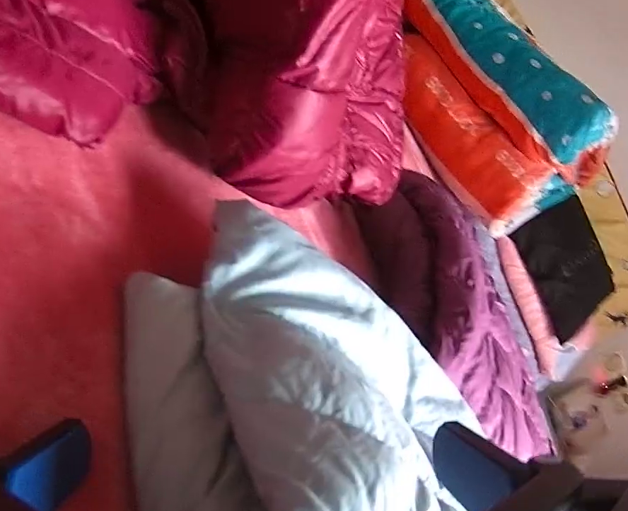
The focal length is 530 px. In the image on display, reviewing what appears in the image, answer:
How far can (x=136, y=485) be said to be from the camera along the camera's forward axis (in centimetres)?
13.3

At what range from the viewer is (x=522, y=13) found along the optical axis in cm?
170.6

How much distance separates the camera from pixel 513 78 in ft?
3.799

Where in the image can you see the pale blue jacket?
(304, 374)

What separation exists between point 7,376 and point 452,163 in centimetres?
126.9

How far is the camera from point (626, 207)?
5.432ft

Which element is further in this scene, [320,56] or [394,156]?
[394,156]

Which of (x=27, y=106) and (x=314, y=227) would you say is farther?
(x=314, y=227)

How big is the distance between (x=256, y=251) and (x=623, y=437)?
207.6cm

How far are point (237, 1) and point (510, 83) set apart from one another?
3.664 feet

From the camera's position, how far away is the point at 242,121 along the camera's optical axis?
221 millimetres

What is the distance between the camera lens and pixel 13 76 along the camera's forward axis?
14.1 centimetres

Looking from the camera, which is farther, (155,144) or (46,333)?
(155,144)

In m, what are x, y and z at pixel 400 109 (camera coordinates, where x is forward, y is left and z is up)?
(0.367, -0.063, 0.105)

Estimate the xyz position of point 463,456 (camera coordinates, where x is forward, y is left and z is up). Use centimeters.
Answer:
(11.8, -3.7, -4.7)

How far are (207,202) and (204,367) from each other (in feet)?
0.396

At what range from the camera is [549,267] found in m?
1.360

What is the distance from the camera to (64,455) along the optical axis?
0.104 m
